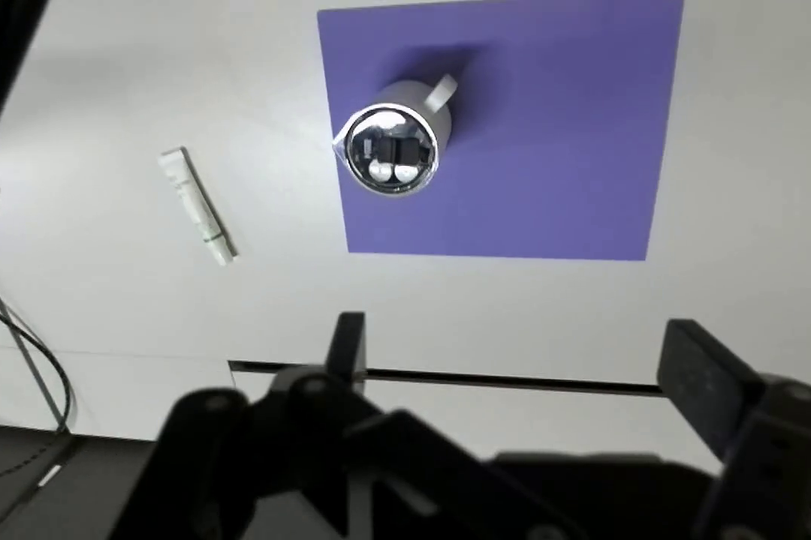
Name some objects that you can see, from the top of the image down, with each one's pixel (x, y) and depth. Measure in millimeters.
- purple mat: [559, 109]; 536 mm
- white pitcher: [394, 145]; 485 mm
- white tube: [175, 163]; 626 mm

